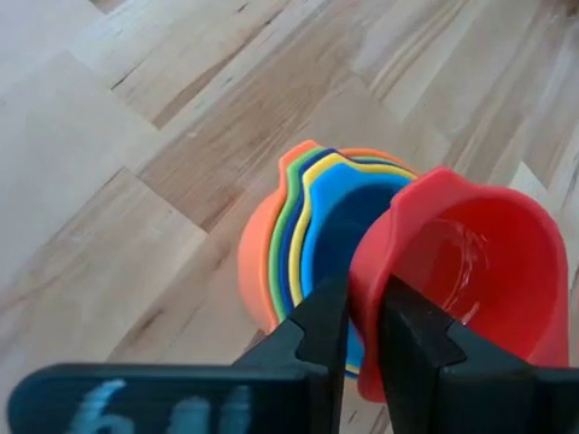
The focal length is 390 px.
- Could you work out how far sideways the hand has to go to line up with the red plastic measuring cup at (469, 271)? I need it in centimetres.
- Right: 3.6 cm
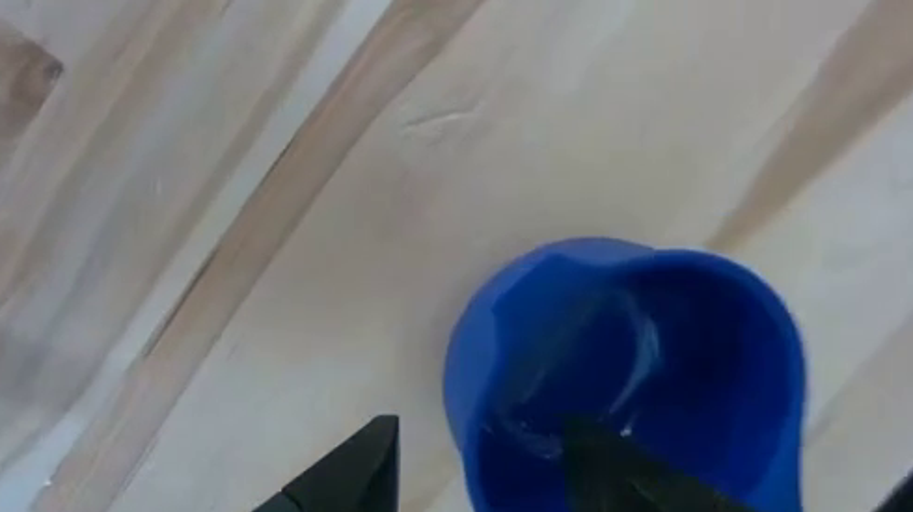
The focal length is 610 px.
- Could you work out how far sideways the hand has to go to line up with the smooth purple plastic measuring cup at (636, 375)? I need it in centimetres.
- Right: 4.4 cm
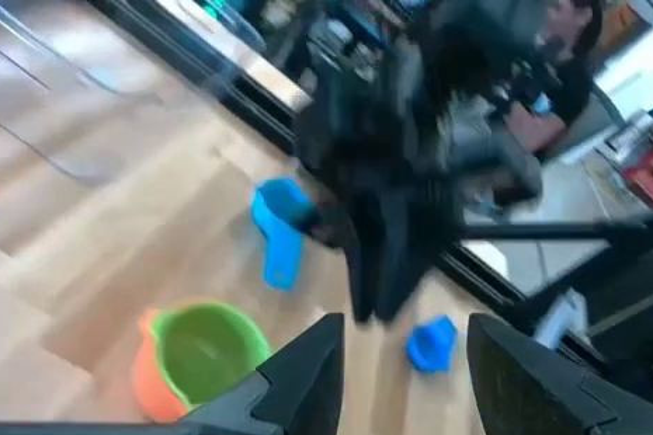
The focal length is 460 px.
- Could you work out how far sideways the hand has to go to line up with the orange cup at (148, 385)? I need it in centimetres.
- Left: 15.2 cm
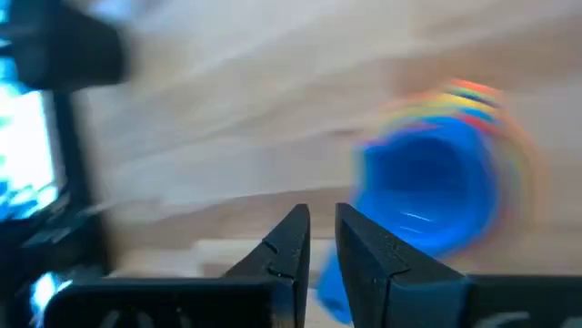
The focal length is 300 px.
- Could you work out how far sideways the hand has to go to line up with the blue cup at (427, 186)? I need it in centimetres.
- Right: 5.3 cm
